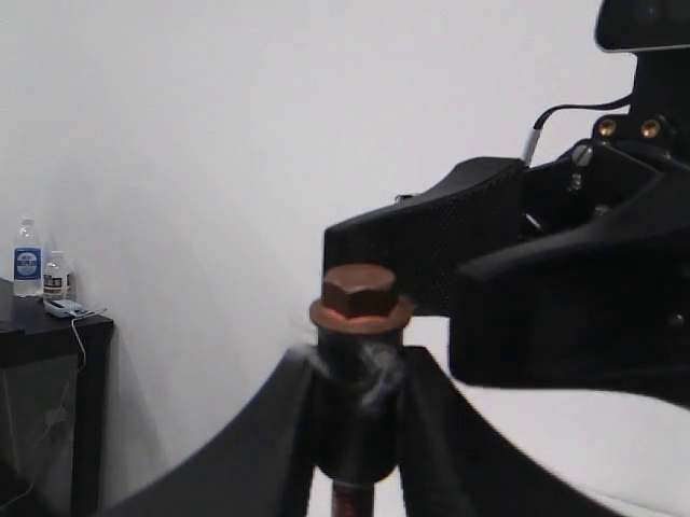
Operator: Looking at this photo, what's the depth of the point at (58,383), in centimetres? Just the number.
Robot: 152.2
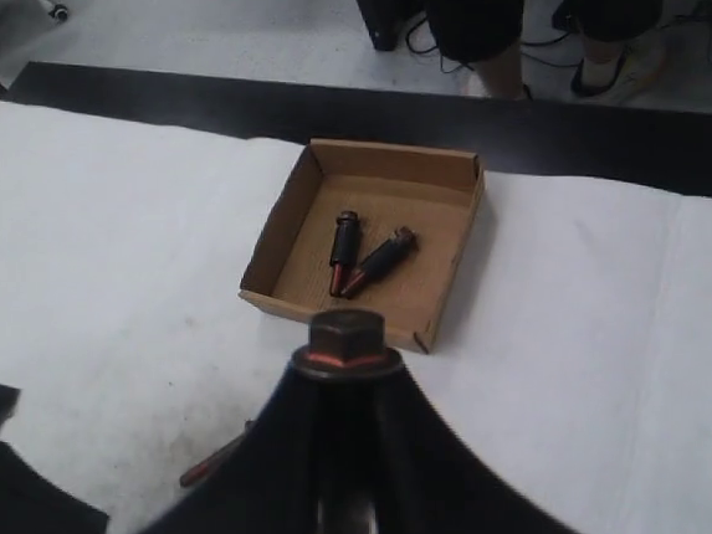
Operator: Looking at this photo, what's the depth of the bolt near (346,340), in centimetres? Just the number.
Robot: 10.6
